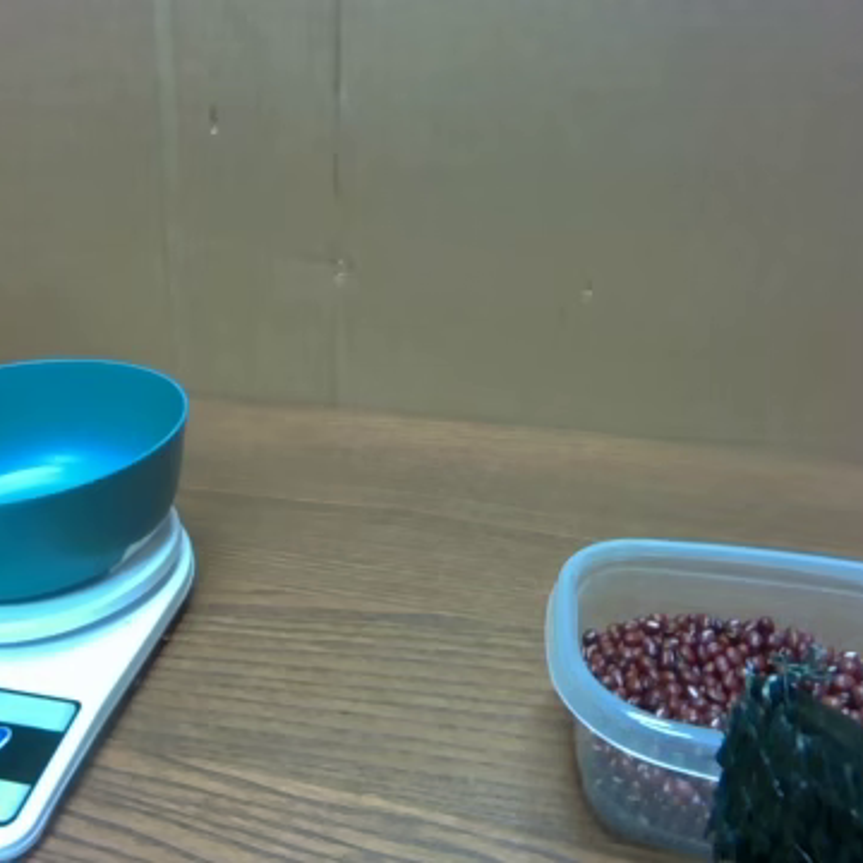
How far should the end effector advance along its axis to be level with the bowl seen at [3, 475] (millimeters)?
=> ~317 millimeters
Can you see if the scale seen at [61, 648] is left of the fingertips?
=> yes
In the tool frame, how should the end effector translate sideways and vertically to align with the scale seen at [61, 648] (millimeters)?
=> 133 millimeters to the left, 162 millimeters down
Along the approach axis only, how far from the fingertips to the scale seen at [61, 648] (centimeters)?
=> ~20.1 centimeters
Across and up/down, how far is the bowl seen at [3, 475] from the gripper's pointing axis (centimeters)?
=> 20.2 centimeters to the left, 13.7 centimeters down
